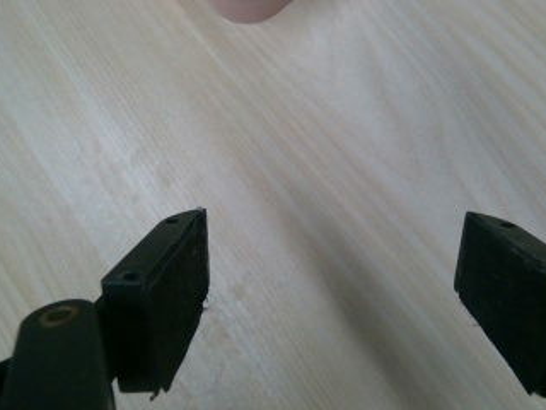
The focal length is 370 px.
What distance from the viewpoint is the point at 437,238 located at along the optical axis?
0.493 ft

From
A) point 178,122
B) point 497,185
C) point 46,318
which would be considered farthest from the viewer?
point 178,122

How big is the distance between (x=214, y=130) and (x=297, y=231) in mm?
58

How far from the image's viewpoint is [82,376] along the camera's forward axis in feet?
0.173

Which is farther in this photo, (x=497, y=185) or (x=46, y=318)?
(x=497, y=185)

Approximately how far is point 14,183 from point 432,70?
0.195m

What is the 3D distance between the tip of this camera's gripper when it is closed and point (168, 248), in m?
0.051

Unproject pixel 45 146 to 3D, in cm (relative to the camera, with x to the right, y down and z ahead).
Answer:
(-10.5, -2.7, 17.7)

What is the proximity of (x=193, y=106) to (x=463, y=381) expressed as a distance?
163 millimetres

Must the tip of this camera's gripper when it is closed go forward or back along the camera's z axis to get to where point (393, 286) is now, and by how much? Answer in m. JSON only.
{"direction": "forward", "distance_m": 0.040}

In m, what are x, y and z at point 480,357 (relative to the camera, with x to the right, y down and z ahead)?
(0.084, 0.062, 0.145)

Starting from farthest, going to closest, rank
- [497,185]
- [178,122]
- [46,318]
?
[178,122] > [497,185] > [46,318]

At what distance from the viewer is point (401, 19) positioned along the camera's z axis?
0.158 m

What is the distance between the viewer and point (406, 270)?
151 mm

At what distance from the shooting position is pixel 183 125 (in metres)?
0.169

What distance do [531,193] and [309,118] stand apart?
0.098 meters

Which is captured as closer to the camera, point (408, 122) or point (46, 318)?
point (46, 318)

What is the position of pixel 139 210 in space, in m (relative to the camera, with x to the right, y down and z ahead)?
(-0.059, 0.003, 0.169)

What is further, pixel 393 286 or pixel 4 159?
pixel 4 159

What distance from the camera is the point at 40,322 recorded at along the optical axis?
0.065 metres

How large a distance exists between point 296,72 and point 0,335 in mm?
177

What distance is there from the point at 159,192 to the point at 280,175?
0.055 meters

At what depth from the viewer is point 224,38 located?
6.64 inches

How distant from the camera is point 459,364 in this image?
0.146 meters

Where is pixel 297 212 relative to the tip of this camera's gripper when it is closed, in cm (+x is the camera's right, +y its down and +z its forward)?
(-0.5, -0.3, 4.7)

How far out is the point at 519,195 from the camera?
0.147m

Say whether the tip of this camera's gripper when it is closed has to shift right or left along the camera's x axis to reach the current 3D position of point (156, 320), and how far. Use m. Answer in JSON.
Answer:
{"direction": "left", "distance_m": 0.037}
